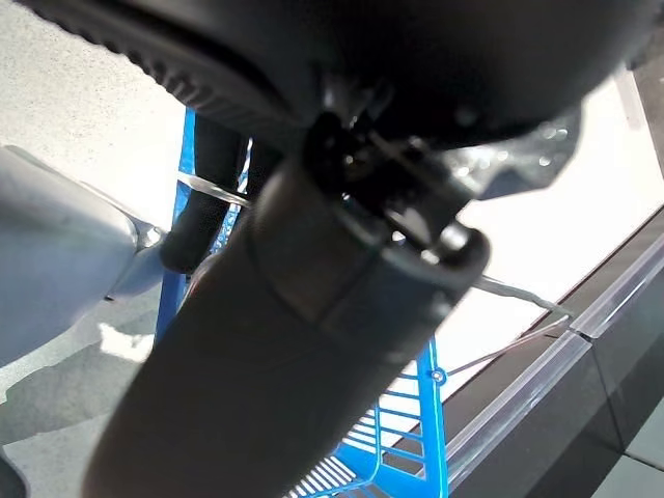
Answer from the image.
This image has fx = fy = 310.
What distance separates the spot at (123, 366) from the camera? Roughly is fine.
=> 46 cm
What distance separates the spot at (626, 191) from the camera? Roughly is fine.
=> 95 cm
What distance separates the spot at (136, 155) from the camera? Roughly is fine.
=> 48 cm
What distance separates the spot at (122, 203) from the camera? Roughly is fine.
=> 47 cm
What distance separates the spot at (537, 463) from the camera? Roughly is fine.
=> 58 cm
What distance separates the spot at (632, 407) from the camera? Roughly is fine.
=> 70 cm
